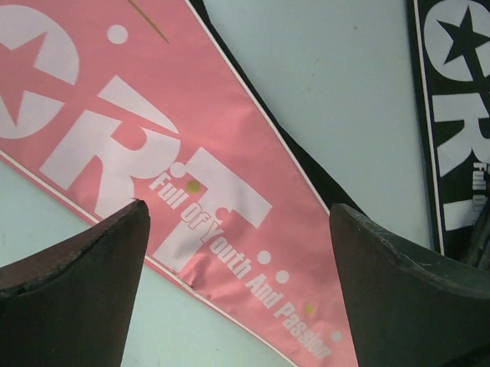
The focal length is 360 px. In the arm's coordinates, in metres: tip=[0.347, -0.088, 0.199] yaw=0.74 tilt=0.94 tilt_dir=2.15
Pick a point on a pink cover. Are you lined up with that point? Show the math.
Pink cover: at (63, 57)
Spot straight below the gripper: (197, 195)
Gap right in the picture ≈ -0.106 m
Gap up in the picture ≈ 0.110 m
Picture right, in the arm's axes = (cos(yaw), sin(yaw)) = (cos(0.74), sin(0.74)) = (0.738, 0.674)
Picture up, in the arm's axes = (-sin(yaw), cos(yaw)) = (-0.674, 0.738)
Move = gap right × picture right + gap up × picture up = -0.106 × (0.738, 0.674) + 0.110 × (-0.674, 0.738) = (-0.152, 0.010) m
New position = tip + move = (0.347, -0.088) + (-0.152, 0.010) = (0.195, -0.078) m
Distance to move = √((-0.152)² + 0.010²) = 0.152 m
Lined up (within 0.02 m)? 0.152 ≥ 0.02, so no
